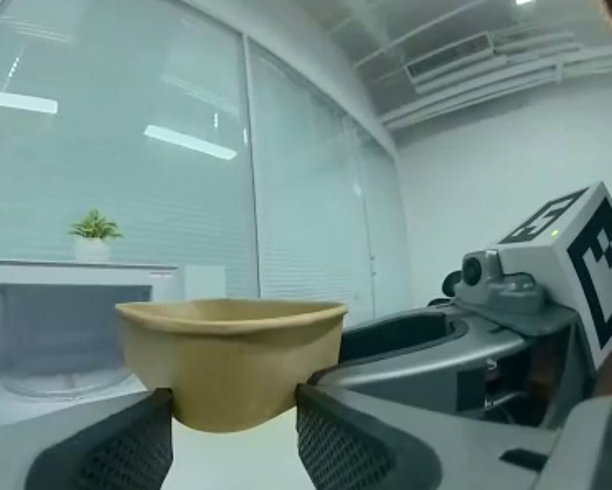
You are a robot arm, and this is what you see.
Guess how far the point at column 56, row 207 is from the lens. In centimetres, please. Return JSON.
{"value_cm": 41.5}

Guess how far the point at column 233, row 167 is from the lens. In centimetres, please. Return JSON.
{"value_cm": 91.8}

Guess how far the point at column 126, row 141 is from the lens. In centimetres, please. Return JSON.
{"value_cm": 58.9}

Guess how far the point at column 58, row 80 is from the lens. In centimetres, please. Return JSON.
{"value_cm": 42.4}

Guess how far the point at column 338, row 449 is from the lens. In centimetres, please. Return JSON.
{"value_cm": 6.8}

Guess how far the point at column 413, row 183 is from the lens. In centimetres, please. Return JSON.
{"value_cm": 283.8}

